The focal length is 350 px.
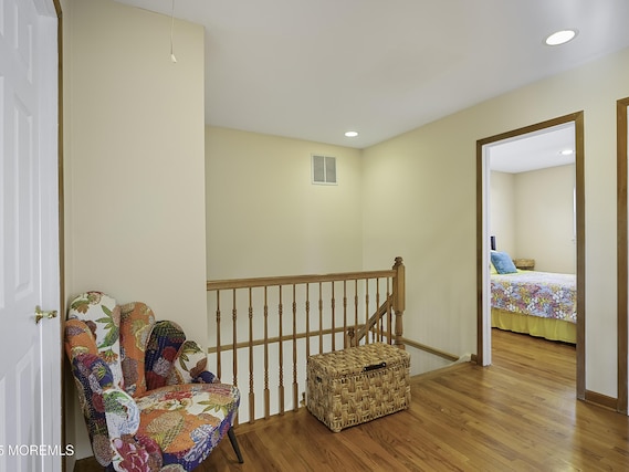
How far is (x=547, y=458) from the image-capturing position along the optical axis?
6.34ft

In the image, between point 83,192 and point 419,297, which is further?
point 419,297

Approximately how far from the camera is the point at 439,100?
3.26m

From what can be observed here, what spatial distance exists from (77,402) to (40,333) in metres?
0.72

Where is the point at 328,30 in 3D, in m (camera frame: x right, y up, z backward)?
(0.09, 1.26, -2.17)

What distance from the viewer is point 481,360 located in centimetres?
336

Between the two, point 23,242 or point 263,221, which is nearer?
point 23,242

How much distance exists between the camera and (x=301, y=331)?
4.48m

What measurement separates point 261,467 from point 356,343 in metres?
1.47

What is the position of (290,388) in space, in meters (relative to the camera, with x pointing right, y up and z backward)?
(-0.30, -1.92, -4.44)

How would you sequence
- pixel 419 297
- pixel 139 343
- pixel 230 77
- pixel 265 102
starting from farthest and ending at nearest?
pixel 419 297, pixel 265 102, pixel 230 77, pixel 139 343

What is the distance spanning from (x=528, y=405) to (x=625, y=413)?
1.87 feet

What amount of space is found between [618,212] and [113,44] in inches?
130

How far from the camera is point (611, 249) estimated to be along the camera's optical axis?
2429mm

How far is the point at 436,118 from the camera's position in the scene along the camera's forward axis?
3798mm

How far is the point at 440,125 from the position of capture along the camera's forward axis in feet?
12.5

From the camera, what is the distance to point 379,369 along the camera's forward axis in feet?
7.83

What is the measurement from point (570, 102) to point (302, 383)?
13.0 ft

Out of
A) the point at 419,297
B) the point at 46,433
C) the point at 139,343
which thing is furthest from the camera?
the point at 419,297

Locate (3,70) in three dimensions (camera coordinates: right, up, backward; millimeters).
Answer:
(-885, 472, -1012)

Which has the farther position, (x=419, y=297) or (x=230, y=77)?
(x=419, y=297)

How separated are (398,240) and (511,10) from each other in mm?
2840

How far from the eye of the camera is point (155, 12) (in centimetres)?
202
